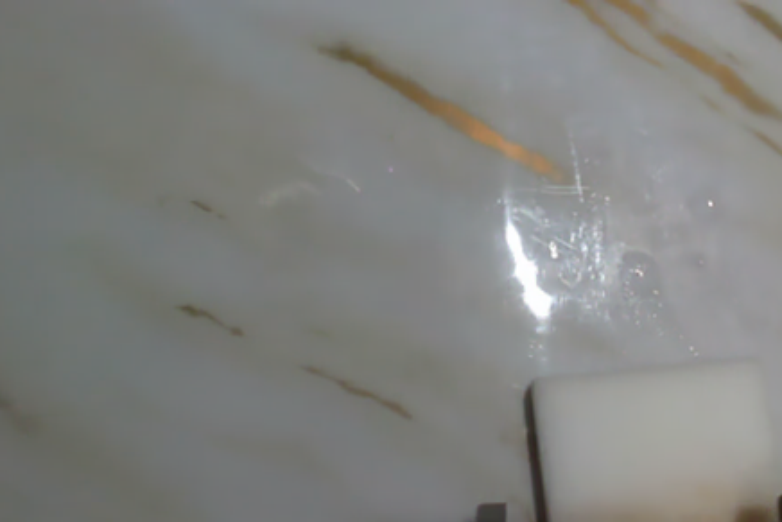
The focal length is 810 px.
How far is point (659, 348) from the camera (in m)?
0.263
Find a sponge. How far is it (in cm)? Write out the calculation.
Position in the image: (659, 463)
Opposite edges: (542, 481), (776, 460)
Span in pixels = sqrt((776 - 542)^2 + (481 - 460)^2) = 235 px
Actual span ≈ 6.7 cm
Distance from the camera = focal length * actual span / span in pixels = 810 * 6.7 / 235 = 23.1 cm
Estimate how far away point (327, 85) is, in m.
0.270
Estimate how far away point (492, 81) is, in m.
0.271
